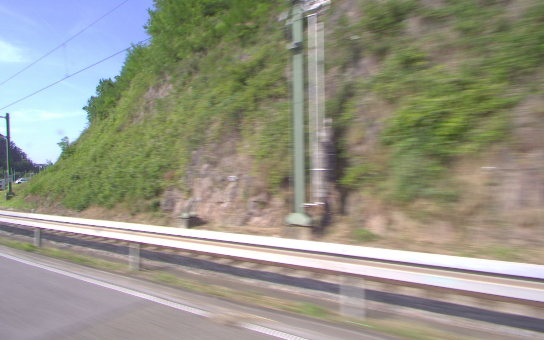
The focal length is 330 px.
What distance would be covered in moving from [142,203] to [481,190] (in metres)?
13.6

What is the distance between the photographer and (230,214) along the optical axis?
485 inches

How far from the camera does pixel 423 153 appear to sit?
8.61m

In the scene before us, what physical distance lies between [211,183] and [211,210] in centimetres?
103

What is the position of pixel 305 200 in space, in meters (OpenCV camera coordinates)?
(1.02, 0.92, 10.18)

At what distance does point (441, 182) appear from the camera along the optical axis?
8.56 m

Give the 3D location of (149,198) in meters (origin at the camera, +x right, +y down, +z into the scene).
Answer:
(-5.97, 1.35, 15.85)

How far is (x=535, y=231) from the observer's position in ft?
24.9

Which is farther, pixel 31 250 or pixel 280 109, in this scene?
pixel 280 109

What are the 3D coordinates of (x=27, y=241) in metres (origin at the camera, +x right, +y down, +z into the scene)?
(-7.03, 1.98, 9.25)

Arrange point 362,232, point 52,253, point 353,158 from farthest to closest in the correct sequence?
point 353,158
point 362,232
point 52,253

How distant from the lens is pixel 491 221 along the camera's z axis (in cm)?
798

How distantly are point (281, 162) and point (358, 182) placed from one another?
279 centimetres

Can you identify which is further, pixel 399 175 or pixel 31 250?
pixel 399 175

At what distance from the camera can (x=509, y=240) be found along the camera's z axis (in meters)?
7.63

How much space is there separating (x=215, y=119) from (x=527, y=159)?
1156 cm

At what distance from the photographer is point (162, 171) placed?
15712 millimetres

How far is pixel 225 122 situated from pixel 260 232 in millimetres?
5879

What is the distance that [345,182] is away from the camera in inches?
387

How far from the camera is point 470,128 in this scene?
28.0 ft

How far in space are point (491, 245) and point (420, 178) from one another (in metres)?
2.20

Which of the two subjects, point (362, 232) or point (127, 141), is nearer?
point (362, 232)

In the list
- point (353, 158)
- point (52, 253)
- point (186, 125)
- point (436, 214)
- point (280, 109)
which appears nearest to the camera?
point (52, 253)
